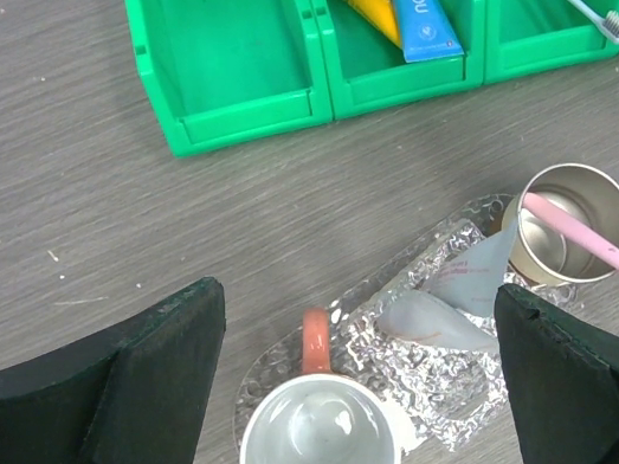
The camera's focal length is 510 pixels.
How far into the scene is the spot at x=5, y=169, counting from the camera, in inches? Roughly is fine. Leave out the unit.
16
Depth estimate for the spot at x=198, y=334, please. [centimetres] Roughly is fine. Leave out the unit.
13
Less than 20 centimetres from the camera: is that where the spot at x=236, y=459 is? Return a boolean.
False
